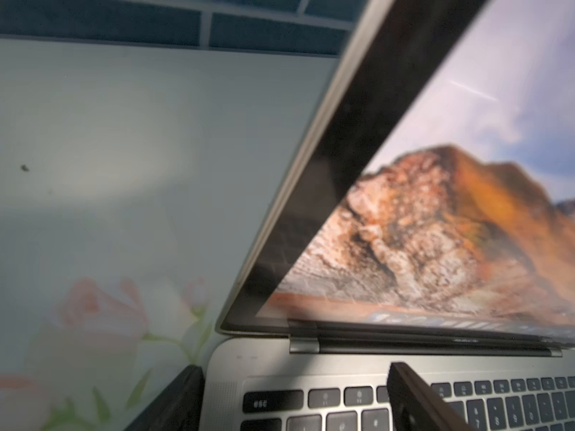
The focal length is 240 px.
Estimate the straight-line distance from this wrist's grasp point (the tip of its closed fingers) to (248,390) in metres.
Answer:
0.024

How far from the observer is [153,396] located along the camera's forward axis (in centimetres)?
9.0

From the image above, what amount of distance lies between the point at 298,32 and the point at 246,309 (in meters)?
0.199

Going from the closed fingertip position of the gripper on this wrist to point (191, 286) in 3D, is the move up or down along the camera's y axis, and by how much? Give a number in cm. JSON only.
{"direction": "up", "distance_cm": 2.6}

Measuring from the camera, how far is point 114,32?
0.143m

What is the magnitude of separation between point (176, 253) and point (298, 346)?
0.227 ft

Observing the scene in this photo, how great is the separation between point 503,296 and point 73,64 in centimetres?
21.9

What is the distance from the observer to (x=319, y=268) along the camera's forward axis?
0.074 m

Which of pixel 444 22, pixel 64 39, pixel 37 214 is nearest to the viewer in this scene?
pixel 444 22

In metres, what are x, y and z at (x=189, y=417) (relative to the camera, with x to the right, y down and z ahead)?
(-0.033, 0.064, 0.079)

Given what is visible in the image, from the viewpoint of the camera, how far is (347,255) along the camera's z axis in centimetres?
7.0

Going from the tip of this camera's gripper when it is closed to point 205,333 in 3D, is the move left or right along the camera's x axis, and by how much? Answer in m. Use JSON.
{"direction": "left", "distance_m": 0.039}

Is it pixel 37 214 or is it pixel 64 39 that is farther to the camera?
pixel 64 39

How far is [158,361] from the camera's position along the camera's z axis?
94 millimetres

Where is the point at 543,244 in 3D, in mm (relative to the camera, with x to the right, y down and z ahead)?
(75, 8, 68)

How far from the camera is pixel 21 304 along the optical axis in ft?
0.281

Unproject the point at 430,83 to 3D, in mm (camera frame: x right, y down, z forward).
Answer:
(25, -21, 42)

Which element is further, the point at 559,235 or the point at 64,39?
the point at 64,39

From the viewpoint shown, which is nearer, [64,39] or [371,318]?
[371,318]

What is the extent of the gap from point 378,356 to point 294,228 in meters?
0.103

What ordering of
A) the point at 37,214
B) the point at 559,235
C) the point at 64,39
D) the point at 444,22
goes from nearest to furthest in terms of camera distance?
the point at 444,22
the point at 559,235
the point at 37,214
the point at 64,39

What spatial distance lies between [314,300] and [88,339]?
0.084 meters

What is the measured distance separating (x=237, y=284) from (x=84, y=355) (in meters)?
0.062

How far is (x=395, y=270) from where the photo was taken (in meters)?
0.077

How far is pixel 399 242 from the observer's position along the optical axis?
0.066 metres

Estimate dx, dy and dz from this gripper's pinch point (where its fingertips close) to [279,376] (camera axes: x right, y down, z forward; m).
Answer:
(-0.007, 0.011, 0.012)

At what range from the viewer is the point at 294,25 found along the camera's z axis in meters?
0.191
